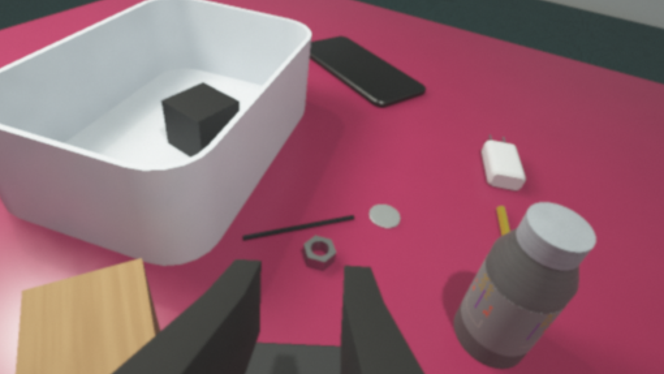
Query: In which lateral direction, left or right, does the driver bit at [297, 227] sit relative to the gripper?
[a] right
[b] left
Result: b
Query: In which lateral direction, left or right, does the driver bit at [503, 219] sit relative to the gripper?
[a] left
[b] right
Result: b
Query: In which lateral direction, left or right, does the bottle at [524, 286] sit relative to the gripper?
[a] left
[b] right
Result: b
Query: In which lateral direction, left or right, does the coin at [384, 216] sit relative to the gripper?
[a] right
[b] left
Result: a
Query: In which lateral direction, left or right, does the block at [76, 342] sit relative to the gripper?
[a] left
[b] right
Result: a
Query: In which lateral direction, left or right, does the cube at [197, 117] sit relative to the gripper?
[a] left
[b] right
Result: a
